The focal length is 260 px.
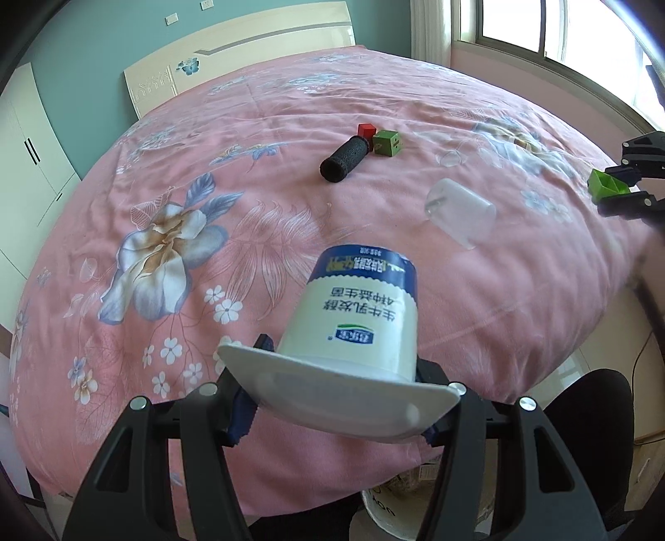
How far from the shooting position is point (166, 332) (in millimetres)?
187

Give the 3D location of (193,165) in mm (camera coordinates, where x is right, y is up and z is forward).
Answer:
(-250, 196, 369)

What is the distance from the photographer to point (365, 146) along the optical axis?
0.306 meters

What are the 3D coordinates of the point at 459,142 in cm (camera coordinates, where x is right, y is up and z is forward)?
(19.3, 20.7, 32.0)

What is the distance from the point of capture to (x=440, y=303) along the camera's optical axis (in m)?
0.179

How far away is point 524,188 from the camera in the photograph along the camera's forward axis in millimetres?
251

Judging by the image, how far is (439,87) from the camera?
0.552 m

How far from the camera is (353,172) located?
303mm

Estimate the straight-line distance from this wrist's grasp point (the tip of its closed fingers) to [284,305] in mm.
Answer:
75

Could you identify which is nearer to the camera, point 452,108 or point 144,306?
point 144,306

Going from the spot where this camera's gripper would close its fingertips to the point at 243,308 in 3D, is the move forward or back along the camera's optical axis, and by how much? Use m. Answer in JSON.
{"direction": "forward", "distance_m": 0.066}

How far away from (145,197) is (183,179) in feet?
0.312

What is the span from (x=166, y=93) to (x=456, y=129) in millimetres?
2011

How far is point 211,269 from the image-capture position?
224mm

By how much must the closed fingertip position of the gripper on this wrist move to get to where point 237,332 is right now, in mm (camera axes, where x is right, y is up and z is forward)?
(-75, -8, 53)

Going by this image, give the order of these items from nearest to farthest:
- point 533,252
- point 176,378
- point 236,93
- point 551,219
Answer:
point 176,378, point 533,252, point 551,219, point 236,93

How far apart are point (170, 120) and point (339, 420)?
1263 mm

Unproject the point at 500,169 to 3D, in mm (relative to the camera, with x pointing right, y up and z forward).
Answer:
(230, 148, 277)

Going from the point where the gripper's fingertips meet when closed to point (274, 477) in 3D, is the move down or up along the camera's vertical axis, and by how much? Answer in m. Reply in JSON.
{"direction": "down", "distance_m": 0.110}

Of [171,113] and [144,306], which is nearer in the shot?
[144,306]

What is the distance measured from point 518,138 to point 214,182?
0.555 m

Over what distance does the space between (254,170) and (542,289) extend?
0.376 meters

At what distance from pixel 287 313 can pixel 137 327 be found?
0.165 metres

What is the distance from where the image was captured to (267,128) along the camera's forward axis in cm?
42.4

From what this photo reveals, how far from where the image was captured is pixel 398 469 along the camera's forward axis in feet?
0.520

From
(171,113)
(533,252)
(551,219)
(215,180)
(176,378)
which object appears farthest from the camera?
(171,113)

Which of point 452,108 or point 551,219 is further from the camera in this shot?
point 452,108
